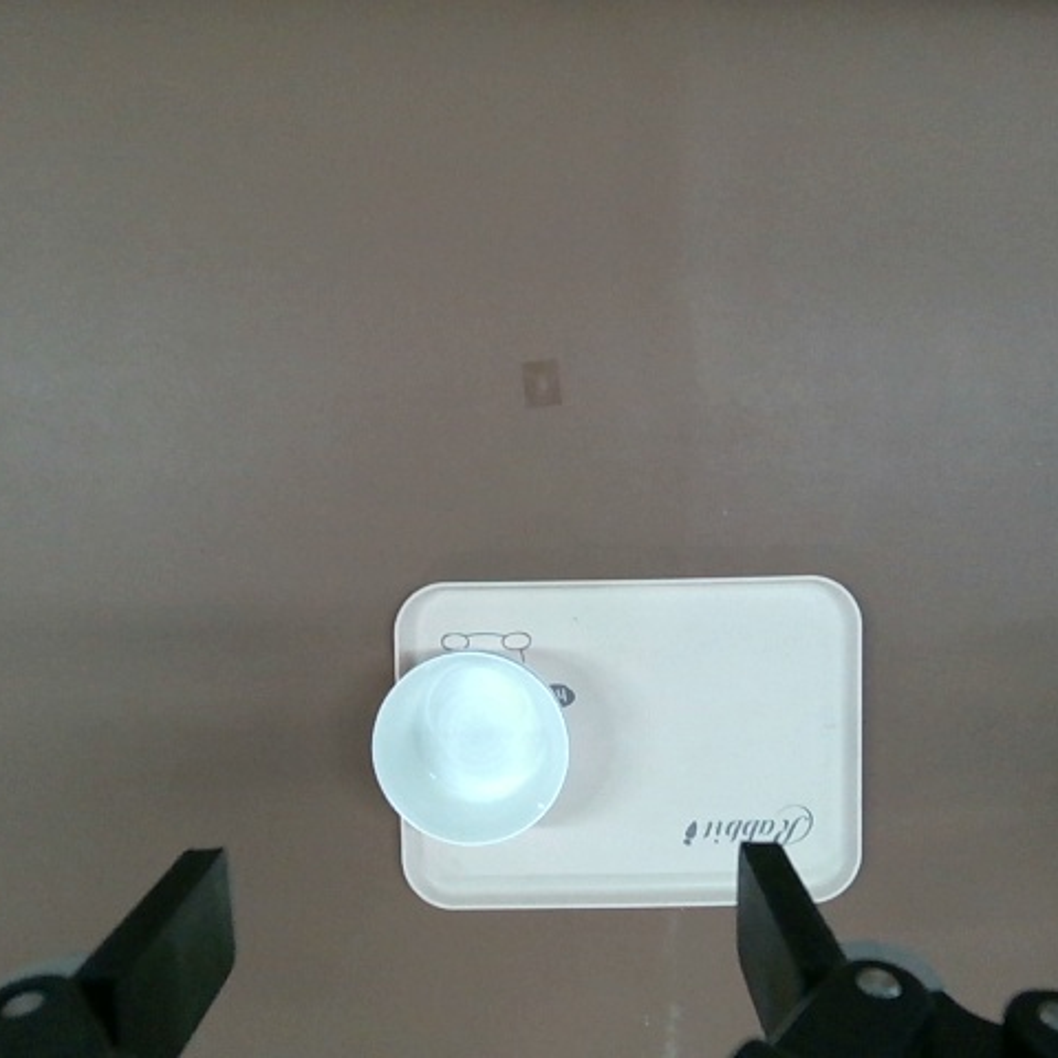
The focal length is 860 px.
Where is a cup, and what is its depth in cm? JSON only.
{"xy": [470, 728], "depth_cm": 55.7}
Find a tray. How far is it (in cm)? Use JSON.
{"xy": [708, 695], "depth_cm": 56.8}
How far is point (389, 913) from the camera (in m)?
0.582
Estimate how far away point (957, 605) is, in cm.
56.3
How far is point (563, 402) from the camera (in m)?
0.560
